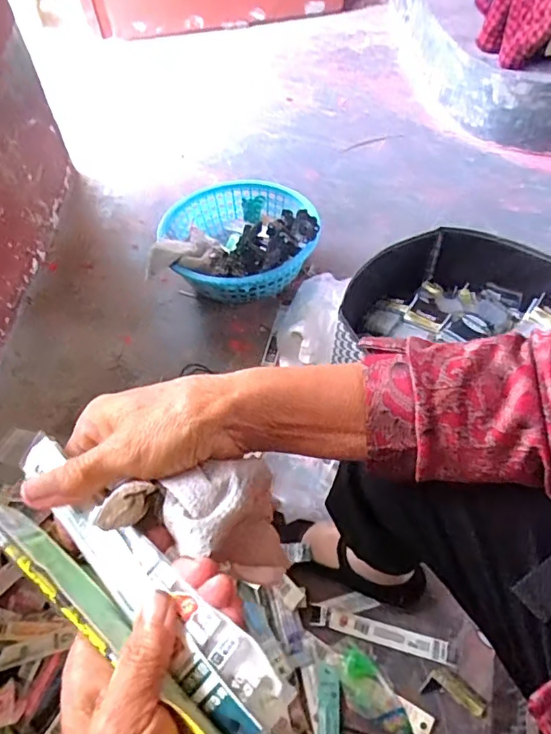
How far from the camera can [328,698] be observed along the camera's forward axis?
2.091ft

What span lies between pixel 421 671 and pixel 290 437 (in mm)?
525

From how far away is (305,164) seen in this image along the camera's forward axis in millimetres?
1423

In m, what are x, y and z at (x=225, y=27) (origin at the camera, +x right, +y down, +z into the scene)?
(-0.200, -1.359, 2.088)

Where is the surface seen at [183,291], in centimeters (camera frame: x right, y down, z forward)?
(-20.0, -16.3, 113.1)

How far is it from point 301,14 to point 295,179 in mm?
1119

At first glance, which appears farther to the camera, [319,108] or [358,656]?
[319,108]

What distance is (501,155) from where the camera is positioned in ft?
4.604

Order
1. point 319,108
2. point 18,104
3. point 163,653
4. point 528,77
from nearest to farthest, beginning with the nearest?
point 163,653 → point 18,104 → point 528,77 → point 319,108

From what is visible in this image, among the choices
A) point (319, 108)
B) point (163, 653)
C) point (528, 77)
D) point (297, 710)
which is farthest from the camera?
point (319, 108)

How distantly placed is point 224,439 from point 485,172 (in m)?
1.328

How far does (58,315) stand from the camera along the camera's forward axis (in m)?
1.134

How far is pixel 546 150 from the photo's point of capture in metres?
1.400

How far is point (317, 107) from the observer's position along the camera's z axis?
164.0cm

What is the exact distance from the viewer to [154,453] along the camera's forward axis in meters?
0.262

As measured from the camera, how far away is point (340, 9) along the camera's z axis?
2.103 metres

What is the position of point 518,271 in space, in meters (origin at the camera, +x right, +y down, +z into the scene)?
(0.411, -0.162, 0.886)

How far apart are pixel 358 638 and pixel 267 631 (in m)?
0.121

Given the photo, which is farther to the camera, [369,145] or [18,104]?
[369,145]

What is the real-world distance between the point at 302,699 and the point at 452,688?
0.607 ft

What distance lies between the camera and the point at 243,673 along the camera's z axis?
23.3 cm

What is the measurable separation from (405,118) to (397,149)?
17.2cm
